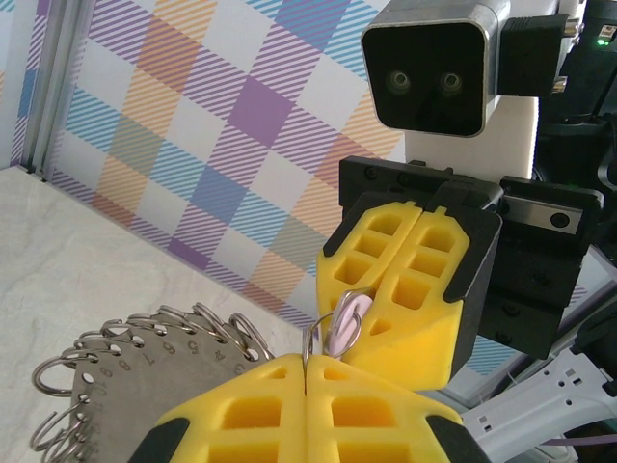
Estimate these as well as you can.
The off-center distance of the key located at <346, 323> from the gripper centerline is 11 millimetres right.
The z-distance from the camera to the key located at <346, 323> is 105 millimetres.
